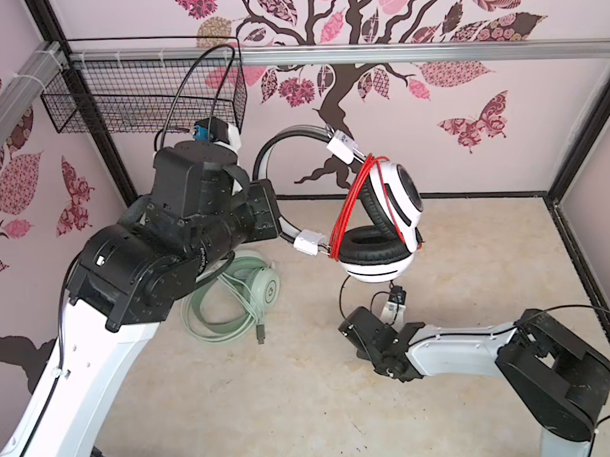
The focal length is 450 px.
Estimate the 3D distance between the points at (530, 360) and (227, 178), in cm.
38.4
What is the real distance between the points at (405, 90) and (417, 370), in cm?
65.8
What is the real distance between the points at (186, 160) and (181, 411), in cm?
66.1
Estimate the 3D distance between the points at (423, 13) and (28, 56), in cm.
76.9
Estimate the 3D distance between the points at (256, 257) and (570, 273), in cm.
75.1
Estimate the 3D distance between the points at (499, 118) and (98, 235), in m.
1.015
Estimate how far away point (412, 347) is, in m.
0.660
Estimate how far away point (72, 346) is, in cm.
36.6
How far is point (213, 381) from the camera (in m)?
0.906
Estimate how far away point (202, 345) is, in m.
0.954
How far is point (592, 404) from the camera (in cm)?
48.8
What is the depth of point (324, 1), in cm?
88.1
